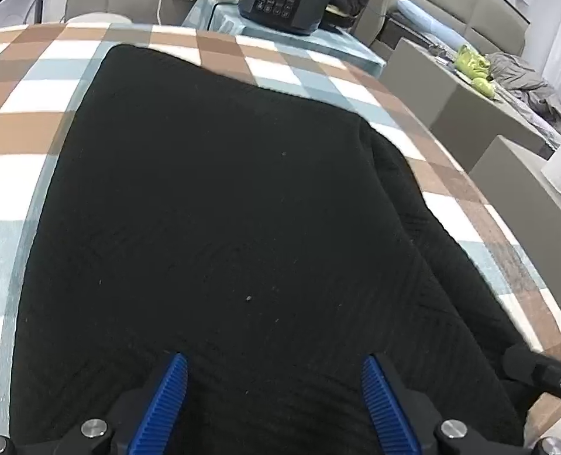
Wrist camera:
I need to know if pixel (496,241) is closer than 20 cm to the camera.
no
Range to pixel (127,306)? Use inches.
It's about 6.4 in away.
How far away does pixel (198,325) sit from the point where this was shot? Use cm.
Around 16.9 cm.
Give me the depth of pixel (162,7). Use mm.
About 1481 mm.
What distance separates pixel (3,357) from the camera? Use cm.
13.5 cm.
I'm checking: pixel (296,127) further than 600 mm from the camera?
no
